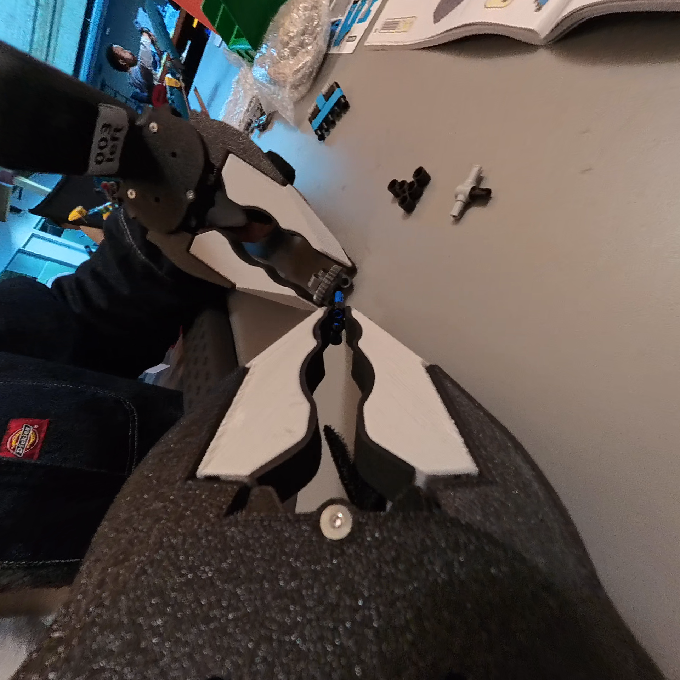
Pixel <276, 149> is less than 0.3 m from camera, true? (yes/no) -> No
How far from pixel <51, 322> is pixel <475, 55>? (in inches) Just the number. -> 17.8
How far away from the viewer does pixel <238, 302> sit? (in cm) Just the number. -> 32.9
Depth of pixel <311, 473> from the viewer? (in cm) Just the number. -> 7.6
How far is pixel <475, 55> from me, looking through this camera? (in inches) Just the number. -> 6.3
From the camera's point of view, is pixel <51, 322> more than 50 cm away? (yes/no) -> No
